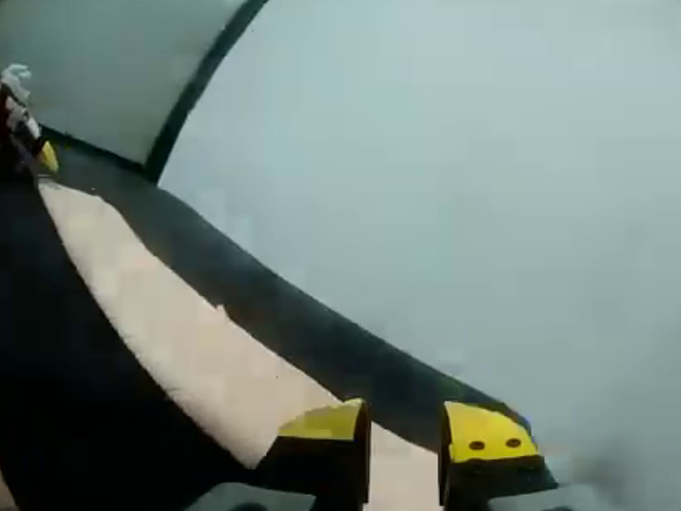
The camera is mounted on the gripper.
Now find how far the surface at (315, 362) is from the surface at (626, 132).
=> Just about 76.3 centimeters.
What's the depth to the surface at (172, 22)?
=> Close to 82.1 centimeters.
Find the depth of the surface at (315, 362).
=> Approximately 46.6 centimeters.
what depth is the surface at (218, 280) at
=> 58.3 centimeters from the camera.
Nearer to camera: the surface at (263, 150), or the surface at (556, 80)?
=> Closer: the surface at (556, 80)
Q: distance between the surface at (556, 80) and the surface at (172, 22)?
=> Close to 109.1 centimeters.
What's the depth to the surface at (626, 132)?
=> I'd say 53.4 centimeters.
How much distance separates the camera from the surface at (397, 180)?
=> The camera is 74.4 centimeters from the surface at (397, 180).
